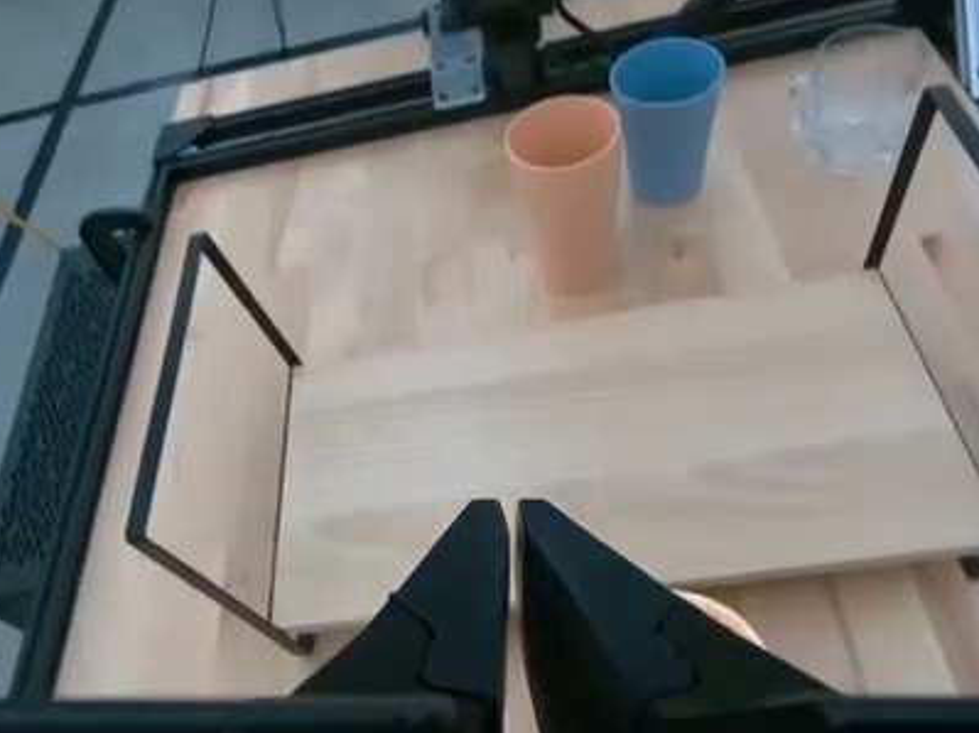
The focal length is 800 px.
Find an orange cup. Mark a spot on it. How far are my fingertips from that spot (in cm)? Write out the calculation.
Where the fingertips would meet: pixel (512, 542), depth ≈ 11.0 cm
Orange cup: pixel (565, 133), depth ≈ 57.7 cm
Forward = object depth - fingertip depth = 57.7 - 11.0 = 46.7 cm
Right of the fingertips ≈ 8.2 cm
Down from the fingertips ≈ -21.6 cm
Total distance = √(forward² + right² + down²) = √(46.7² + 8.2² + (-21.6)²) = 52.1 cm
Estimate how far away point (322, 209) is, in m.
0.747
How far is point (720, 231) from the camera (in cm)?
62.0
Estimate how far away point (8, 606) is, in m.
0.844
